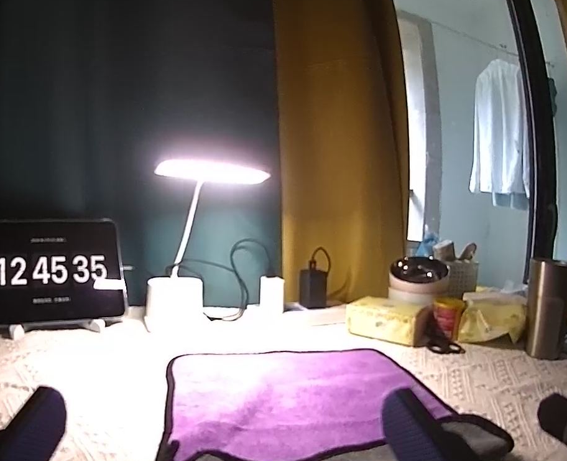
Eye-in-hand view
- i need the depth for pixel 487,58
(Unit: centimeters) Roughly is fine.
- ~227 cm.
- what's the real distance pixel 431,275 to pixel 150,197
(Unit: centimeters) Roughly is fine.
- ~54 cm.
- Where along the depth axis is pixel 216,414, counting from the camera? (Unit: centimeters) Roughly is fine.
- ~31 cm.
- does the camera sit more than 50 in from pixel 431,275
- No.
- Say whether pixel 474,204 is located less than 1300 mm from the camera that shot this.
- No.
